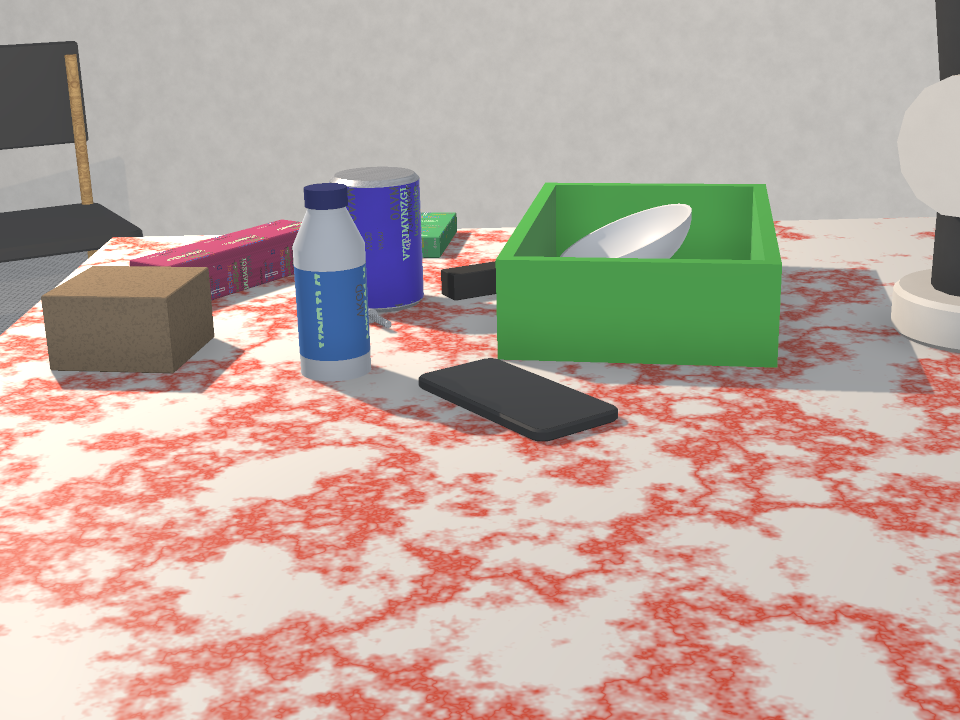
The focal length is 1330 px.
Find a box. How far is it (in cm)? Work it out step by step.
Location: (128, 319)
Endpoints: (44, 319), (212, 319)
Apparent size = 212 - 44 = 168 px
Actual size ~ 12.6 cm
Depth = focal length * actual size / apparent size = 1330 * 12.6 / 168 = 99.8 cm
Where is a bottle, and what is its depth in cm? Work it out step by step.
Location: (331, 288)
Endpoints: (325, 183), (336, 380)
Apparent size = sqrt((336 - 325)**2 + (380 - 183)**2) = 197 px
Actual size ~ 13.8 cm
Depth = focal length * actual size / apparent size = 1330 * 13.8 / 197 = 93.2 cm
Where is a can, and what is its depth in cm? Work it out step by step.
Location: (388, 233)
Endpoints: (370, 167), (413, 305)
Apparent size = sqrt((413 - 370)**2 + (305 - 167)**2) = 145 px
Actual size ~ 12.0 cm
Depth = focal length * actual size / apparent size = 1330 * 12.0 / 145 = 110.1 cm
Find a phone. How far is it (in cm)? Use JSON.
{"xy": [518, 399], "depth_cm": 86.2}
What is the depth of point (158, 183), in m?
4.670
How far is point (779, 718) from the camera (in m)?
0.525
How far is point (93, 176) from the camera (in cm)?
472.8
